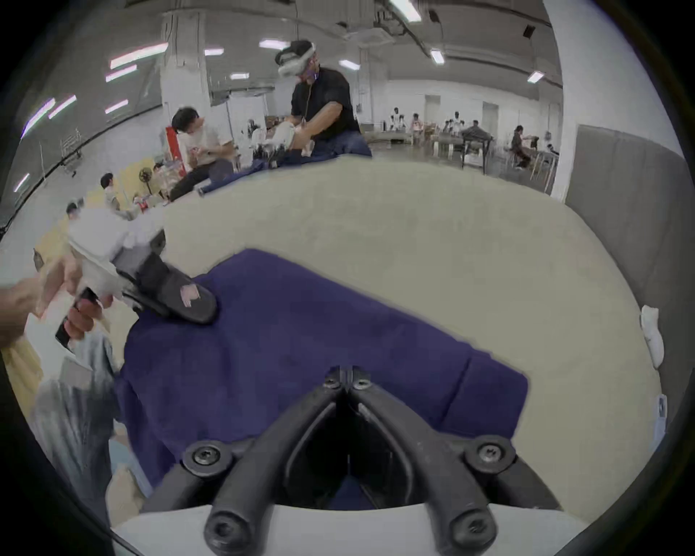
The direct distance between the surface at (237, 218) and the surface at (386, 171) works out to 502 mm.
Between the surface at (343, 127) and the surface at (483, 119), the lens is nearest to the surface at (343, 127).
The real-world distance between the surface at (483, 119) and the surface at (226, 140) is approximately 8985 mm.
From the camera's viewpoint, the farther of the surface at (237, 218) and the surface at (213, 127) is the surface at (213, 127).
